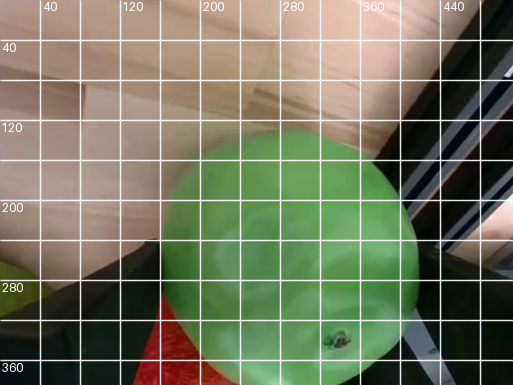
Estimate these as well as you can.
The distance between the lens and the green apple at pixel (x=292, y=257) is 76 mm.
